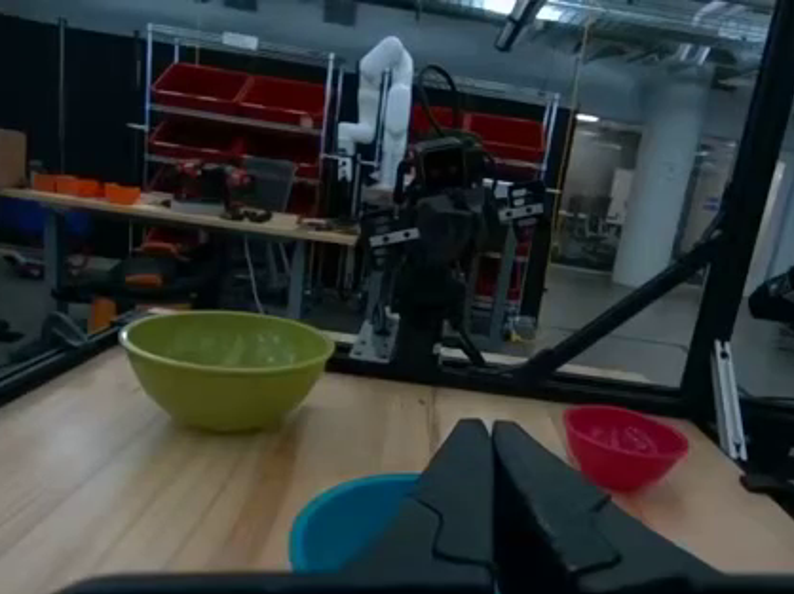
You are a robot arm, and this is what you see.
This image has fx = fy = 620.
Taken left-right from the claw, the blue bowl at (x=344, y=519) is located 7.2 cm left.
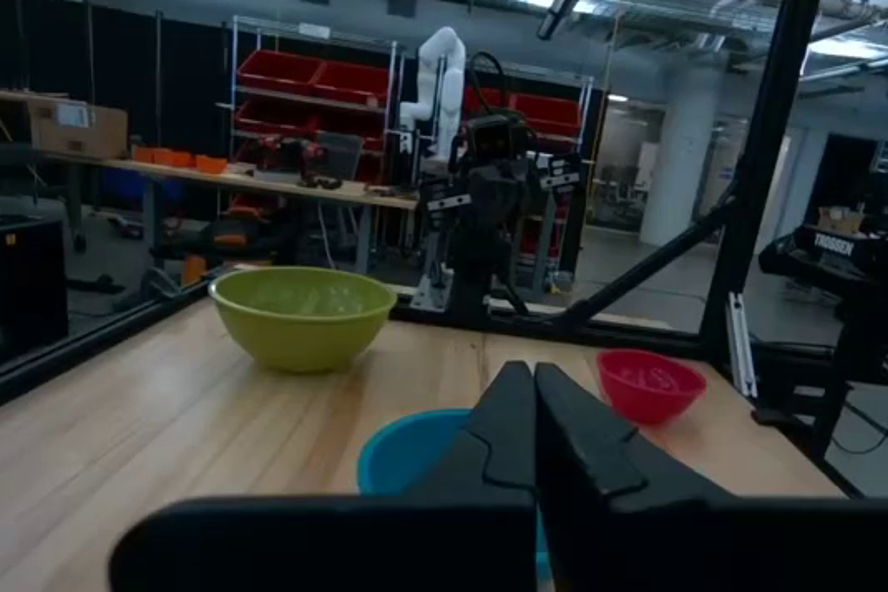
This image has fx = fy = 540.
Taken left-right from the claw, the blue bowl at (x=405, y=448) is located 7.2 cm left.
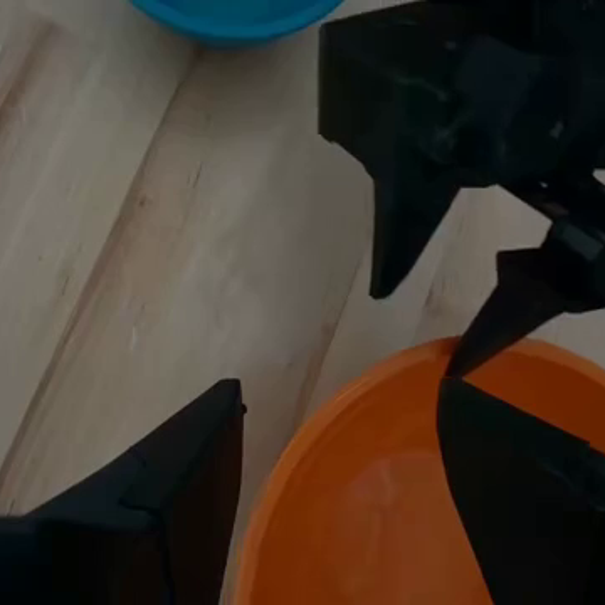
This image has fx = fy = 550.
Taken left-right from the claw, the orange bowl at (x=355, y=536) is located 2.2 cm right.
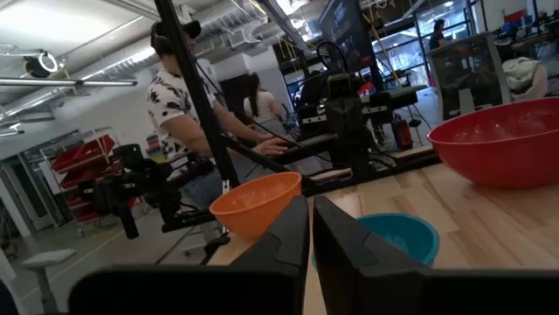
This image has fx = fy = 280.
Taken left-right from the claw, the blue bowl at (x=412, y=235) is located 15.9 cm right.
